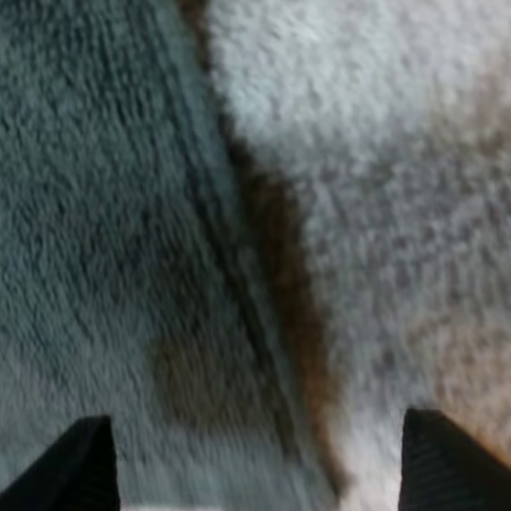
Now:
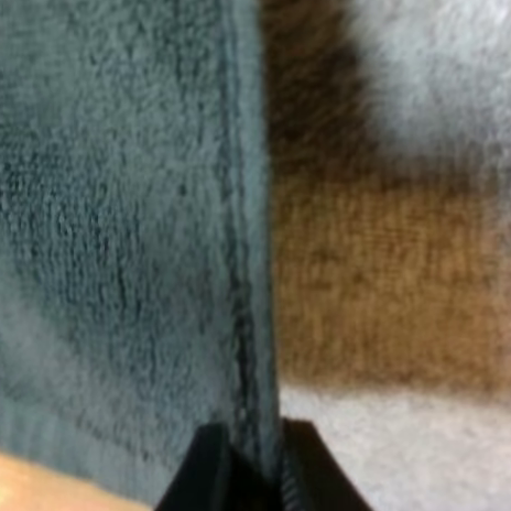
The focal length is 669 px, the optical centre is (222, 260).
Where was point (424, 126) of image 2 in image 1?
[325, 225]
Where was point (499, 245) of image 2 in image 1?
[422, 338]
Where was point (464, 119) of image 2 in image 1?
[364, 217]
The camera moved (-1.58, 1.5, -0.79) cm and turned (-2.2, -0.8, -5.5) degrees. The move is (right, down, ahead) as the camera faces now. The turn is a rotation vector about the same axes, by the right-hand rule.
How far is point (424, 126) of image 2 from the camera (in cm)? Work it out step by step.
Match in image 1: (325, 225)
Lens distortion: small
Corrected for the turn = (325, 225) rotated by (2.2, 0.8, 5.5) degrees = (339, 210)
Disparity in x = 339 - 424 = -85 px
Pixels from centre = 339 - 222 = 117 px
Depth = (focal length · move right - pixels from centre · move ahead) / disparity = (669 · (-1.58) - 117 · (-0.79)) / (-85) = (-1057.02 - (-92.43)) / (-85) = -964.59 / (-85) = 11.3 cm
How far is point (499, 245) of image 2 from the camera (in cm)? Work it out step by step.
Match in image 1: (422, 338)
Lens distortion: small
Corrected for the turn = (422, 338) rotated by (2.2, 0.8, 5.5) degrees = (424, 332)
Disparity in y = 332 - 245 = 87 px
Pixels from centre = 332 - 260 = 72 px
Depth = (focal length · move down - pixels from centre · move ahead) / disparity = (669 · 1.5 - 72 · (-0.79)) / 87 = (1003.5 - (-56.88)) / 87 = 1060.38 / 87 = 12.2 cm
